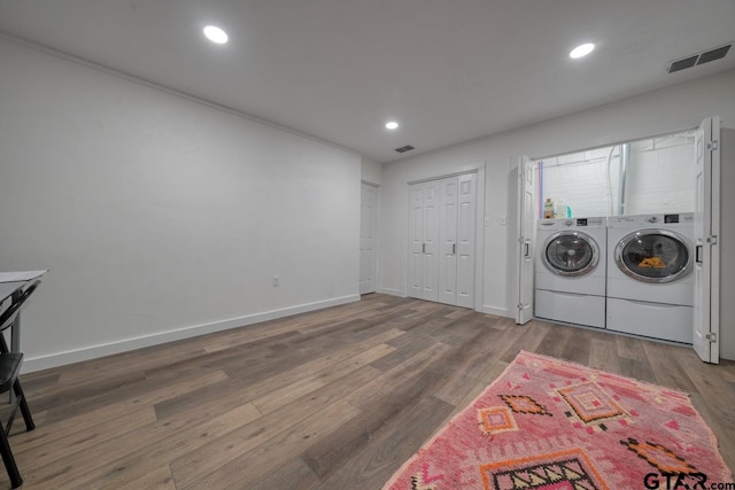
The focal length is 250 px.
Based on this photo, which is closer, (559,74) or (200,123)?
(559,74)

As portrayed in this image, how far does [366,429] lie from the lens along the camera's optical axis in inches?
54.4

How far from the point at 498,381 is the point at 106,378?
2.90 m

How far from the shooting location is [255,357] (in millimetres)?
2246

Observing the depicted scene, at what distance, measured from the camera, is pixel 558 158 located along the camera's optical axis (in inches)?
159

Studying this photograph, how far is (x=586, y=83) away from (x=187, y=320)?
4.65 m

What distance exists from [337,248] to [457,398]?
9.33ft

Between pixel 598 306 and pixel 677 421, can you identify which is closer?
pixel 677 421

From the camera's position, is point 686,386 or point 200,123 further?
point 200,123

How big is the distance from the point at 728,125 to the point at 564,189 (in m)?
1.77

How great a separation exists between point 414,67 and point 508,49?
744mm

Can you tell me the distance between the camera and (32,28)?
1.85 meters

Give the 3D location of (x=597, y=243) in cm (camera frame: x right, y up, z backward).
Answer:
(270, 1, -299)

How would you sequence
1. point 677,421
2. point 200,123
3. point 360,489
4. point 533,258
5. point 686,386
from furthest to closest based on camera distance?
point 533,258 → point 200,123 → point 686,386 → point 677,421 → point 360,489

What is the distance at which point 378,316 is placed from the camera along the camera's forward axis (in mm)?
3500

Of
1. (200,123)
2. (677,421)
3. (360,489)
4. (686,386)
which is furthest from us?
(200,123)

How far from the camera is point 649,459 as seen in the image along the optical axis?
46.7 inches

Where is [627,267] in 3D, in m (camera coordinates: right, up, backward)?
(2.86, -0.25, -2.80)

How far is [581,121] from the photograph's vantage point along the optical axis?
2988 millimetres

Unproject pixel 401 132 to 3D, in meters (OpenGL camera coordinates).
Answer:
(0.48, 1.60, -3.62)

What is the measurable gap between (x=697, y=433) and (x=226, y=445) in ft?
8.01

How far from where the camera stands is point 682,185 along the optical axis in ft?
10.4

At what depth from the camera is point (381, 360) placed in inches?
85.7
